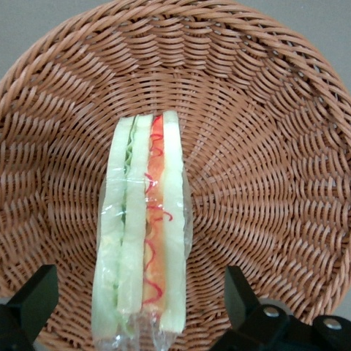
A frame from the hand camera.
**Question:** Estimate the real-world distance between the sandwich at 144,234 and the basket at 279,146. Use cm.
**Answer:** 14.3 cm

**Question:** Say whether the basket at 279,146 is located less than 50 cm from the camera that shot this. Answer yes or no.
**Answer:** Yes

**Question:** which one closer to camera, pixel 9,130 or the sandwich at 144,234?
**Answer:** The sandwich at 144,234

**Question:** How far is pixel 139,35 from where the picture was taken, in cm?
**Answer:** 19.7 cm

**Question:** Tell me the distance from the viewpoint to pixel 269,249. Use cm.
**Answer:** 25.5 cm

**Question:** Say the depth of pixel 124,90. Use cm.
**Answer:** 22.9 cm

